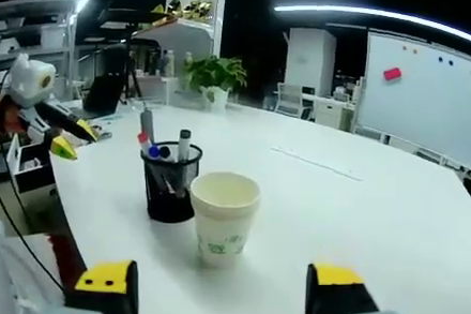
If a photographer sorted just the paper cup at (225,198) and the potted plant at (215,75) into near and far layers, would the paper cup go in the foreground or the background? the foreground
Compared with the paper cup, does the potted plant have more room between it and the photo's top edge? no
